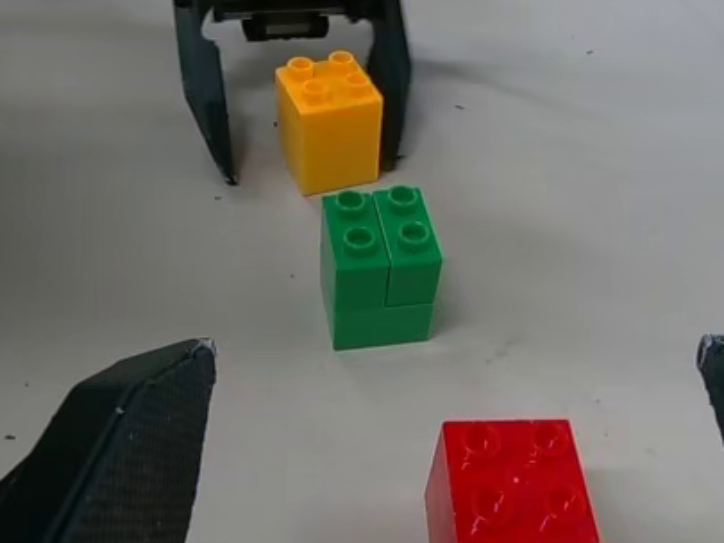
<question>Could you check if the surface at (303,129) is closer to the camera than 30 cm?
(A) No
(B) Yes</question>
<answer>B</answer>
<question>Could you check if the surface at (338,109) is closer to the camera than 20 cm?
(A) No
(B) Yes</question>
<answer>A</answer>
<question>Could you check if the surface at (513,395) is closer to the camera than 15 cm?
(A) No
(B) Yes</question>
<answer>A</answer>
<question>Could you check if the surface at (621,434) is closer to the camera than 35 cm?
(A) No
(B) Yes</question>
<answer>B</answer>
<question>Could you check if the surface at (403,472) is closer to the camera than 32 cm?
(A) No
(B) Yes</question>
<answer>B</answer>
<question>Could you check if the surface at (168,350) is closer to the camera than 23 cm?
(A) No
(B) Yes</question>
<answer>B</answer>
